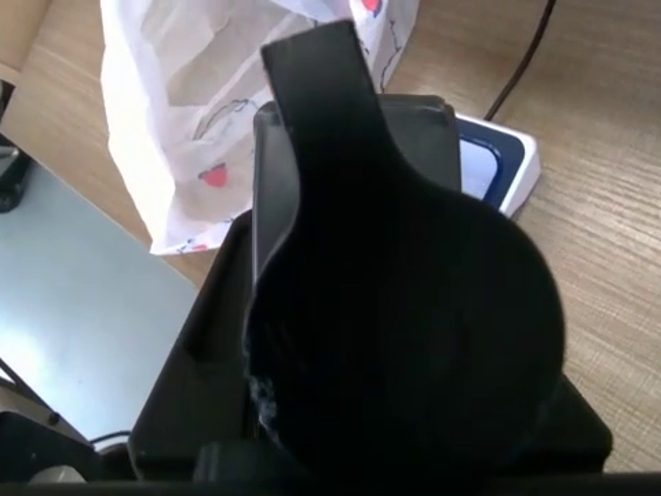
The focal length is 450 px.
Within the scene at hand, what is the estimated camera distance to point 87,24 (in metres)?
0.531

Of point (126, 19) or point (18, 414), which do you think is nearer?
point (126, 19)

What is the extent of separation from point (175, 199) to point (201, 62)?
0.526 ft

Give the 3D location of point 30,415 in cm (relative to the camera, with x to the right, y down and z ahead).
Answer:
(-28.1, 15.7, 40.1)

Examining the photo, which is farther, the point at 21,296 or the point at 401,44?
the point at 21,296

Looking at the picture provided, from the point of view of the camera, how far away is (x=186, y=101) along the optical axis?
0.441 meters

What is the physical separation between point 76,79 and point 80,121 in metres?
0.060

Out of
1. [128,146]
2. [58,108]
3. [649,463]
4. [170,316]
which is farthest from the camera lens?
[170,316]

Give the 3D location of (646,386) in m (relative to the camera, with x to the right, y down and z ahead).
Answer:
(0.183, 0.080, 0.276)

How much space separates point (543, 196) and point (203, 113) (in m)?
0.309

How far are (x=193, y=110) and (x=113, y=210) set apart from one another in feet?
0.454

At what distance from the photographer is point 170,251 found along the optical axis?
1.178ft

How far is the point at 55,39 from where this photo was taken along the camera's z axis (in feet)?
1.811

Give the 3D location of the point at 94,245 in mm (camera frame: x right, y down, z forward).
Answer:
(-804, -8, 1479)

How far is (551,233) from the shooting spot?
12.06 inches

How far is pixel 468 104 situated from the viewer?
34.0 centimetres

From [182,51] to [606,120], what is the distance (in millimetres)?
359

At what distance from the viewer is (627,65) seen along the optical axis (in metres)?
0.305

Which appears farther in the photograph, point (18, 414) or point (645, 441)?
point (18, 414)

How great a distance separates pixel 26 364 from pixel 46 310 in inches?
7.87

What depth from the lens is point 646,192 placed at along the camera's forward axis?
0.954 feet

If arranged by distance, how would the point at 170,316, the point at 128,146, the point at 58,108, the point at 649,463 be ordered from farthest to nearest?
the point at 170,316
the point at 58,108
the point at 128,146
the point at 649,463

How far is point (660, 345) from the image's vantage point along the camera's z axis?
0.906 ft
